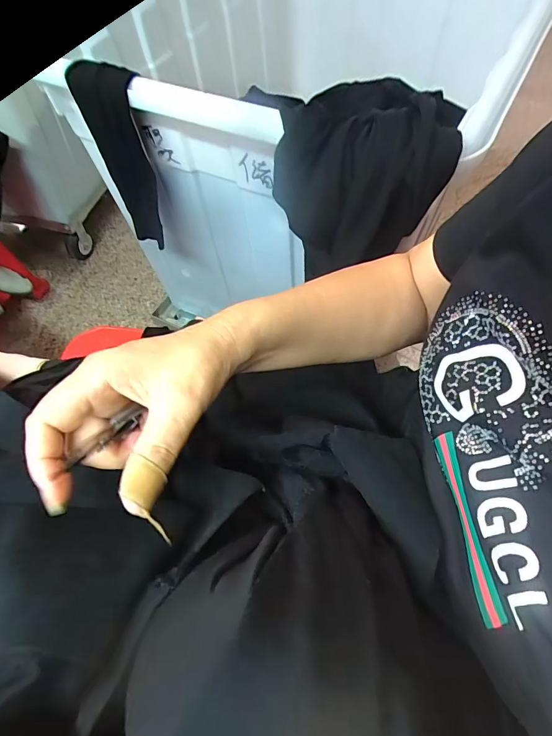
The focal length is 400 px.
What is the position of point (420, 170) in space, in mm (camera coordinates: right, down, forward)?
(147, -202, 407)

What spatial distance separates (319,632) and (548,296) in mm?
198

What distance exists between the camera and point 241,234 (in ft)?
2.362

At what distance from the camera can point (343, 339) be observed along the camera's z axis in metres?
0.329

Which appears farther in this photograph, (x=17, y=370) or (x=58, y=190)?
(x=58, y=190)

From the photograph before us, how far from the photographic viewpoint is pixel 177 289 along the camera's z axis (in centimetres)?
105.7

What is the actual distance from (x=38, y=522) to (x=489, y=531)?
23.3 centimetres

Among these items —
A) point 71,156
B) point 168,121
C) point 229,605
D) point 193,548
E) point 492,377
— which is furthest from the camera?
point 71,156

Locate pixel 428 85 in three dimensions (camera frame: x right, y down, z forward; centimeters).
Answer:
(41.0, -75.6, 106.8)

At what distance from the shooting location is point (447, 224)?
0.315 meters

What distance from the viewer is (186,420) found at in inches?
8.33

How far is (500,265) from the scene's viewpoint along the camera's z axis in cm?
24.1

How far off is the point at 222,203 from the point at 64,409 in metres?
0.567

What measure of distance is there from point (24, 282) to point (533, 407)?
1424mm

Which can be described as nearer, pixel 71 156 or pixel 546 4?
pixel 546 4

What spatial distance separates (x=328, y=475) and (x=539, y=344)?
0.144 metres

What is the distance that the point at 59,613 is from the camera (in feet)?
0.532

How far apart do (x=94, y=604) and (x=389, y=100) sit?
1.167 metres

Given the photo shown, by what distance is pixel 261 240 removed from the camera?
0.718 meters

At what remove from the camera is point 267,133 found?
509 mm

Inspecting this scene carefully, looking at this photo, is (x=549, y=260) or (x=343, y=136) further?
(x=343, y=136)

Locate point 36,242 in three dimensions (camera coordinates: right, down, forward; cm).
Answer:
(-98.8, -51.9, 164.7)

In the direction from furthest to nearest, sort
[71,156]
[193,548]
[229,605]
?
[71,156], [193,548], [229,605]
